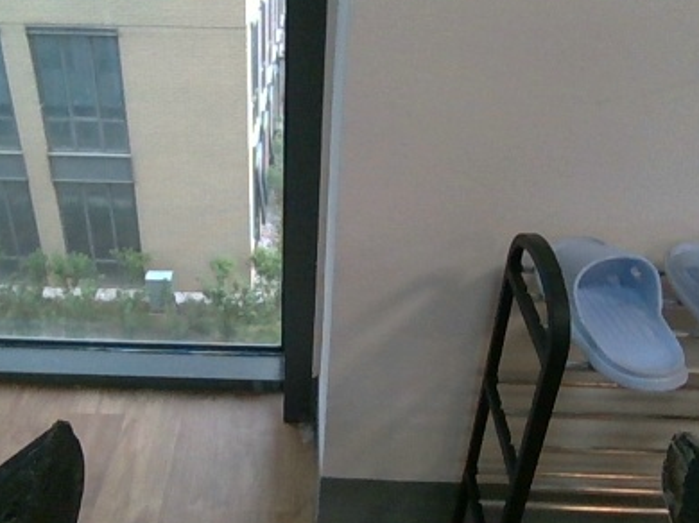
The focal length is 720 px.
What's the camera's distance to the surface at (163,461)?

1.133 metres

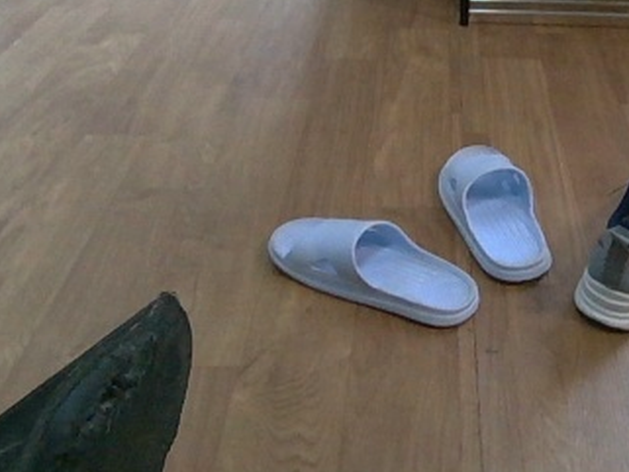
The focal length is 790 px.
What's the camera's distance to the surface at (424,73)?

1.244 metres

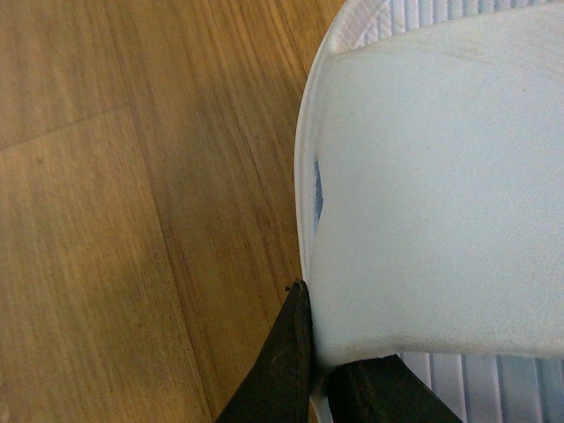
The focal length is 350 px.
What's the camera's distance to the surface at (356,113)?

0.082 metres

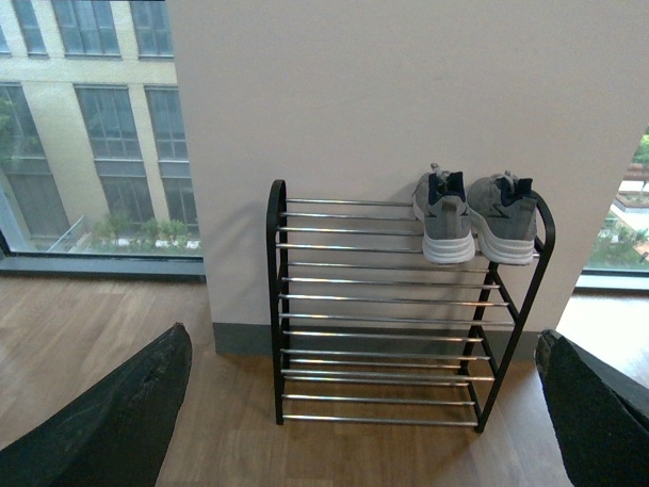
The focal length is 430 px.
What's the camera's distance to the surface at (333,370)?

1.076 metres

